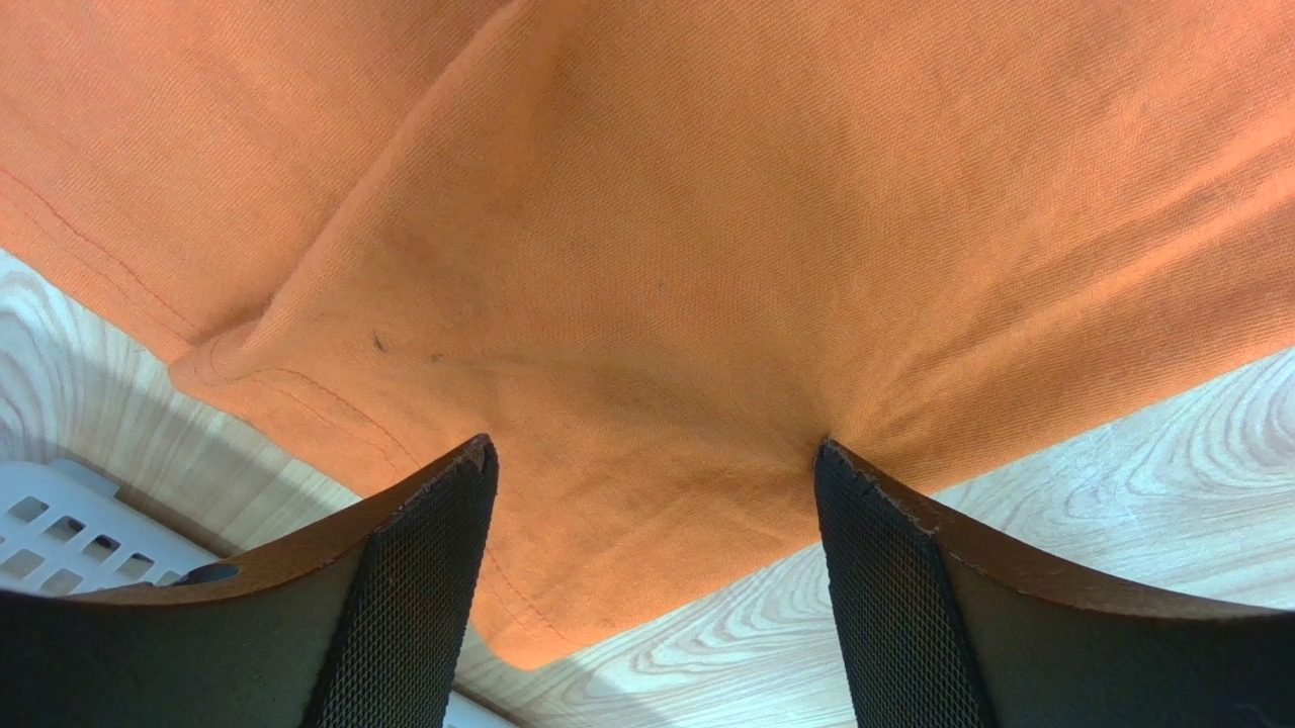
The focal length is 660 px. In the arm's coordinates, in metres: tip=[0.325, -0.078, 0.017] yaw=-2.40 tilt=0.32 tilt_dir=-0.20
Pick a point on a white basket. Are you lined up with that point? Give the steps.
White basket: at (83, 544)
Where the gripper would land: (655, 449)
Offset right in the picture ~ -0.164 m
Offset up in the picture ~ -0.048 m
Picture right, in the arm's axes = (cos(yaw), sin(yaw)) = (cos(-2.40), sin(-2.40)) = (-0.737, -0.675)
Picture up, in the arm's axes = (-sin(yaw), cos(yaw)) = (0.675, -0.737)
Move = offset right * picture right + offset up * picture up = -0.164 * (-0.737, -0.675) + (-0.048) * (0.675, -0.737) = (0.088, 0.146) m
Goal = tip + move = (0.325, -0.078) + (0.088, 0.146) = (0.413, 0.068) m
Distance to move = sqrt(0.088**2 + 0.146**2) = 0.170 m
Lined up (within 0.02 m)? 0.170 >= 0.02, so no
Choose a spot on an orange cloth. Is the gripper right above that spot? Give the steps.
Orange cloth: at (663, 236)
Where the gripper would land: (655, 449)
Offset right in the picture ~ 0.002 m
Offset up in the picture ~ 0.052 m
Picture right, in the arm's axes = (cos(yaw), sin(yaw)) = (cos(-2.40), sin(-2.40)) = (-0.737, -0.675)
Picture up, in the arm's axes = (-sin(yaw), cos(yaw)) = (0.675, -0.737)
Move = offset right * picture right + offset up * picture up = 0.002 * (-0.737, -0.675) + 0.052 * (0.675, -0.737) = (0.034, -0.040) m
Goal = tip + move = (0.325, -0.078) + (0.034, -0.040) = (0.359, -0.118) m
Distance to move = sqrt(0.034**2 + (-0.040)**2) = 0.052 m
Lined up (within 0.02 m)? 0.052 >= 0.02, so no
